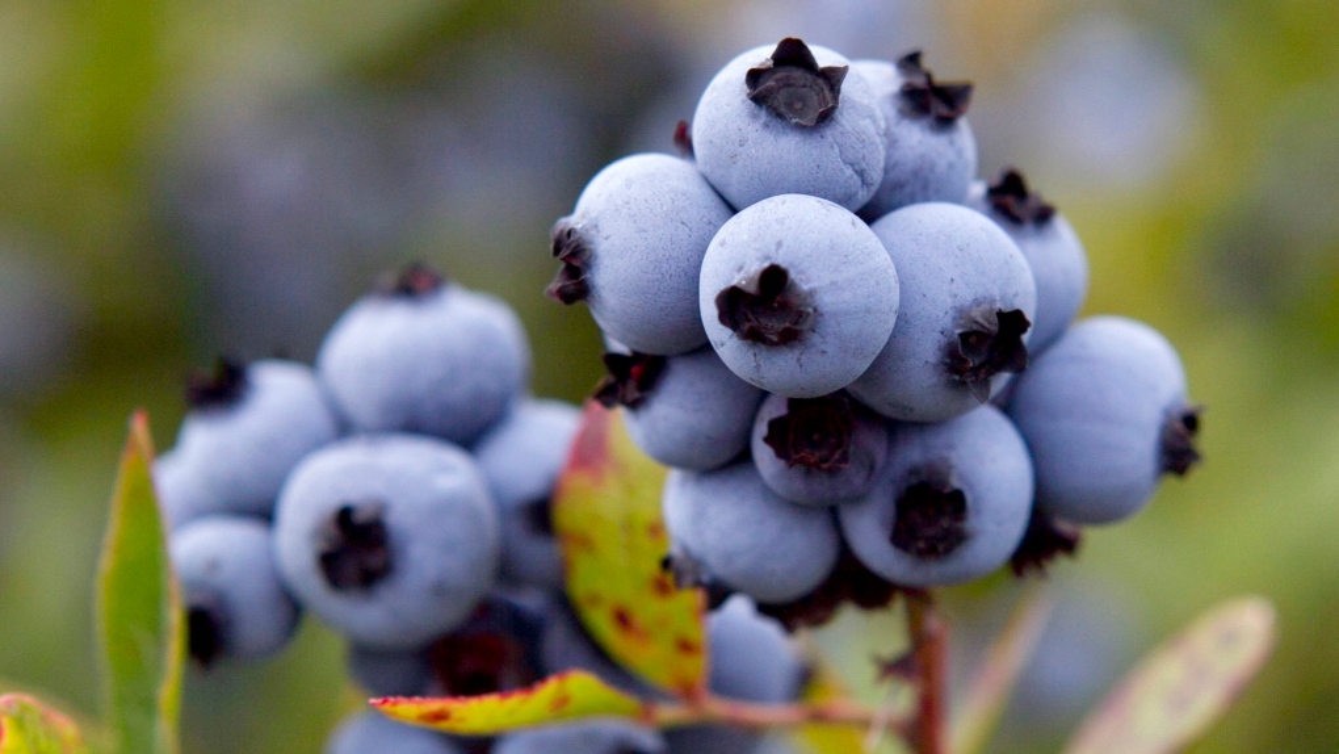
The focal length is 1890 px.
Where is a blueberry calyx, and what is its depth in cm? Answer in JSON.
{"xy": [765, 309], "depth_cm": 7.4}
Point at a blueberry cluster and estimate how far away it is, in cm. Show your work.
Pixel: (859, 339)
Opposite edges: (617, 162), (1111, 522)
Size in the image = sqrt((1111 - 617)^2 + (522 - 162)^2) = 611 px
Actual size ≈ 2.6 cm
Depth = focal length * actual size / size in the image = 1890 * 2.6 / 611 = 8.0 cm
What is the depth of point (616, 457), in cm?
9.8
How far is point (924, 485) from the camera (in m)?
0.08
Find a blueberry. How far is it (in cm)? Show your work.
Pixel: (387, 539)
Opposite edges: (277, 509), (496, 565)
Size in the image = sqrt((496 - 277)^2 + (565 - 509)^2) = 226 px
Actual size ≈ 1.1 cm
Depth = focal length * actual size / size in the image = 1890 * 1.1 / 226 = 9.2 cm
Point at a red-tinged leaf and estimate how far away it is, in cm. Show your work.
Pixel: (625, 558)
Opposite edges: (588, 403), (668, 690)
Size in the image = sqrt((668 - 588)^2 + (690 - 403)^2) = 298 px
Actual size ≈ 1.6 cm
Depth = focal length * actual size / size in the image = 1890 * 1.6 / 298 = 10.1 cm
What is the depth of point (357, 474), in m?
0.10
